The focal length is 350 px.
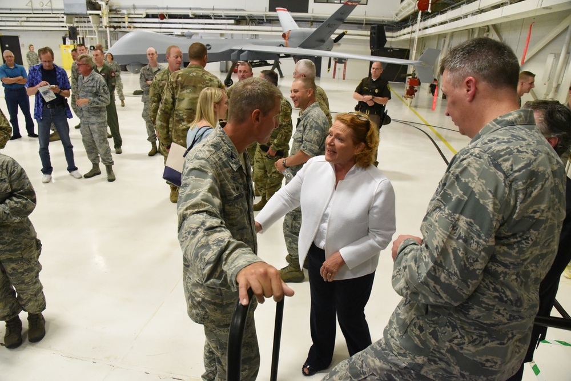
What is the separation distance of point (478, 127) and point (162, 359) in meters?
2.42

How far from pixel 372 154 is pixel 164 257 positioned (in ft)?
8.59

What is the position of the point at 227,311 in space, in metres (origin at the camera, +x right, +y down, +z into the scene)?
(-0.26, 0.55, 1.60)

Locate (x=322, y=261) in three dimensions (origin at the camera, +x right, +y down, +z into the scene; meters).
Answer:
(0.22, 0.43, 2.14)

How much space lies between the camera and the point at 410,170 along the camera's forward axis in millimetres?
6605

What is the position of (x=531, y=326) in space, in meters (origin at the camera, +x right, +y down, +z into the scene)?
(0.83, 0.46, 1.19)

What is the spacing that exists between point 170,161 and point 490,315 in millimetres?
2804

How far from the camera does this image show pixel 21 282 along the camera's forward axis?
2.42m

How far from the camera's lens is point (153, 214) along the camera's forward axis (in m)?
4.62

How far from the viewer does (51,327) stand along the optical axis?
273cm

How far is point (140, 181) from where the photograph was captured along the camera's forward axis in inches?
221

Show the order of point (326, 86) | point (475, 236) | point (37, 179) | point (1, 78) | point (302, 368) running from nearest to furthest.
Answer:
point (475, 236) < point (302, 368) < point (37, 179) < point (1, 78) < point (326, 86)

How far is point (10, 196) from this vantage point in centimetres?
222

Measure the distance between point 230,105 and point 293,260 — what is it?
2.04m

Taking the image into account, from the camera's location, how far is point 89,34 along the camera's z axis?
78.6 feet

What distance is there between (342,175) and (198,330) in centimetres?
168

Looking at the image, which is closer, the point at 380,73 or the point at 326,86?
the point at 380,73

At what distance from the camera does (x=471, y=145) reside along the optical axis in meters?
1.08

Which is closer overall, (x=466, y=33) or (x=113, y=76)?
(x=113, y=76)

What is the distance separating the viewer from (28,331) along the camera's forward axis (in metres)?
2.65

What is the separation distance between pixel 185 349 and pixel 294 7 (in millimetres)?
23896

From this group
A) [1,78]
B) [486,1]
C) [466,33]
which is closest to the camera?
[1,78]

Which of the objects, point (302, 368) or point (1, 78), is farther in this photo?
point (1, 78)
